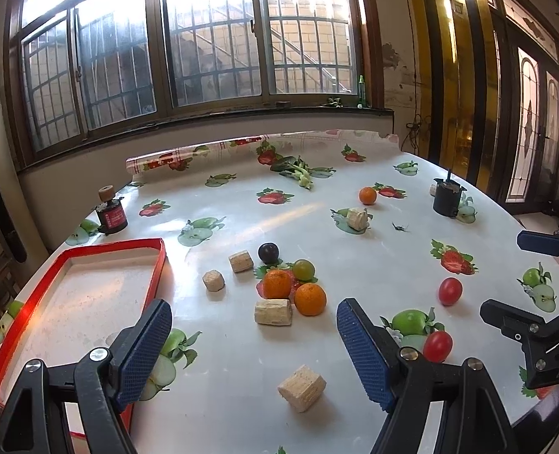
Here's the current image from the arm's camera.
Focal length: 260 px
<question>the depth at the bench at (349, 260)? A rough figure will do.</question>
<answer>0.34 m</answer>
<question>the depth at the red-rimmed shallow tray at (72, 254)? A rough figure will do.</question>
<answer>0.33 m</answer>
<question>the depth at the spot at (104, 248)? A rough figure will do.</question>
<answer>0.34 m</answer>
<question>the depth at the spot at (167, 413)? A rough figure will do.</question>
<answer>0.16 m</answer>
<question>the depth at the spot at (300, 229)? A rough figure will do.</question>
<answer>0.42 m</answer>
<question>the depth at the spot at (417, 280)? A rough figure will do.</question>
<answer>0.30 m</answer>
